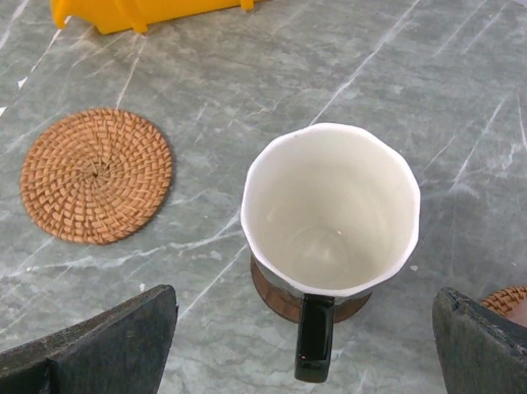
Where's the white cup located at (x=332, y=193) relative to the claw, left or right?
right

How far would the fingers have to move in a straight line to touch the dark brown round coaster located at (x=284, y=310)? (Unit: cm) No need to be exact.
15 cm

Compute the distance between the fingertips and the bare woven coaster located at (x=98, y=160). (Unit: cm) No need to be exact.
25 cm

How far does the hand have to reach forward to get level with the white cup located at (x=332, y=193)? (Unit: cm) No need to be exact.
11 cm

